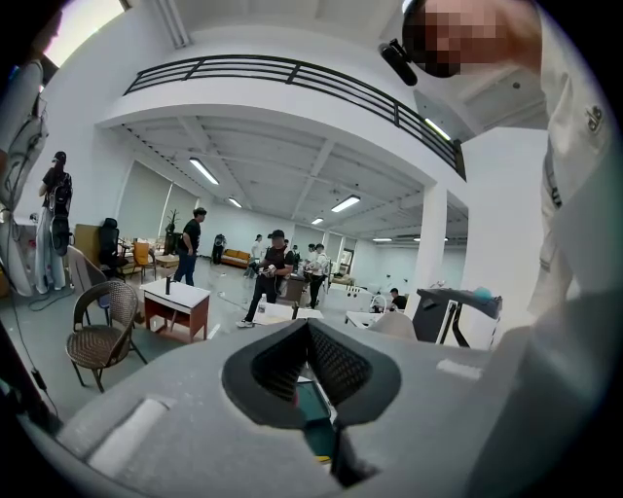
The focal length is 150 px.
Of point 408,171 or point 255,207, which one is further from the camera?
point 255,207

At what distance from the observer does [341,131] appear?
50.10 inches

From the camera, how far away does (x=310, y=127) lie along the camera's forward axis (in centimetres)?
130.2

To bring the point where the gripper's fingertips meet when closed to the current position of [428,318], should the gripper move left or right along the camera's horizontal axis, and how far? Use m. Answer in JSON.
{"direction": "right", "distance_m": 1.013}

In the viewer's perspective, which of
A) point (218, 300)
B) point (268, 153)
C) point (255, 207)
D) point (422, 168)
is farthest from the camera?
point (255, 207)

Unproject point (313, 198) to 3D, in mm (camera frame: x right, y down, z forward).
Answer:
(159, -1371, 4139)

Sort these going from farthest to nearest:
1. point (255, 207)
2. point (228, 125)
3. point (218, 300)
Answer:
point (255, 207), point (218, 300), point (228, 125)

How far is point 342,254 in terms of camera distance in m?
4.50

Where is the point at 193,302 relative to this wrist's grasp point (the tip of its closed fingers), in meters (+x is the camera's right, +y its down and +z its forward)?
(-1.092, 0.475, 1.020)

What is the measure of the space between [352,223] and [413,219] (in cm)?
176.2

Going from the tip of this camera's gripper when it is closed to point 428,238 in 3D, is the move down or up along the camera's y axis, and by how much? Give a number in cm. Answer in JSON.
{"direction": "up", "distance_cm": 14.8}

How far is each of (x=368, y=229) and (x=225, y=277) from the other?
4881 mm

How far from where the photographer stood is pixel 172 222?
3539mm

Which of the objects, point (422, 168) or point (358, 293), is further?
point (358, 293)

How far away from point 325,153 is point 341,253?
3209mm

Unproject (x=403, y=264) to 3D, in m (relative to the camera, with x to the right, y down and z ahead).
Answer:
(3.270, 0.620, 4.534)

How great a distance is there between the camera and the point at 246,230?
4.95 metres

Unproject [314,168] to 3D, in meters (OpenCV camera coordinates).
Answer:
(0.106, -1.262, 2.230)

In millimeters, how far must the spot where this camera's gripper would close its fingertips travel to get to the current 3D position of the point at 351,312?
1996

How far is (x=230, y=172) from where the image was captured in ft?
10.54

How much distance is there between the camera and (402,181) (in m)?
2.18

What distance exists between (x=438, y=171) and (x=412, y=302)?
6.037ft

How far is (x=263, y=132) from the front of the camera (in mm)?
1783

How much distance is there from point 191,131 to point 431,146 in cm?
384.5

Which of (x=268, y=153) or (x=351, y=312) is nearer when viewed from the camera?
(x=351, y=312)

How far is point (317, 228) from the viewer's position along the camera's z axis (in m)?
4.90

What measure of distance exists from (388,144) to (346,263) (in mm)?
3590
